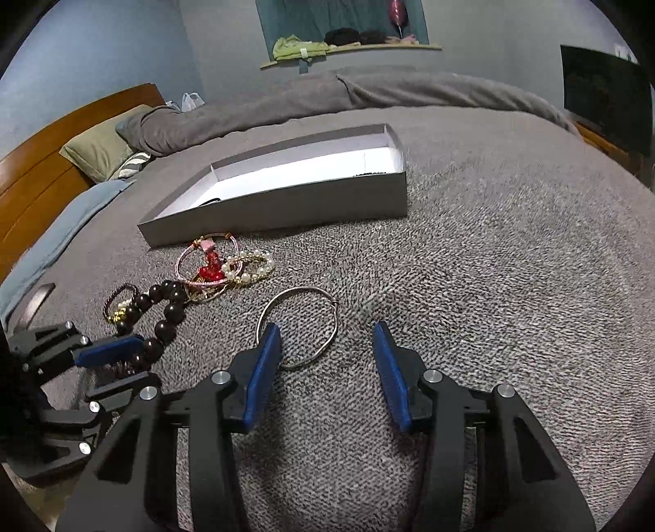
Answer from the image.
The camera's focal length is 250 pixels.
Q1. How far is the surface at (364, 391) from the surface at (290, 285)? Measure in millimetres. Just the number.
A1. 80

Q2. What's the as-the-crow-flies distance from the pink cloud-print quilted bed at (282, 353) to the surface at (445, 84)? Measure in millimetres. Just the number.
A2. Not visible

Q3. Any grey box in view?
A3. Yes

